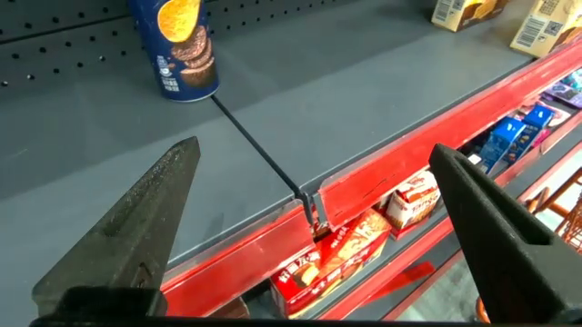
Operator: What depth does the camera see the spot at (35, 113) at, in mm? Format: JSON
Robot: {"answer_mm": 295}
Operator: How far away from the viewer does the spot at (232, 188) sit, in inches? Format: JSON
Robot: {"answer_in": 8.7}
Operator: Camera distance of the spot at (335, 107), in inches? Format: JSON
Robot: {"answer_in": 11.5}
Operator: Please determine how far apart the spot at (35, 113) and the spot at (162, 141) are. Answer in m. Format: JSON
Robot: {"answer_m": 0.151}
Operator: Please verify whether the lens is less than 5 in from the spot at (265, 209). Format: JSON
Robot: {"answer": false}
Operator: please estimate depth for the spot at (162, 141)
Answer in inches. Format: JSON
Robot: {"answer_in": 10.2}
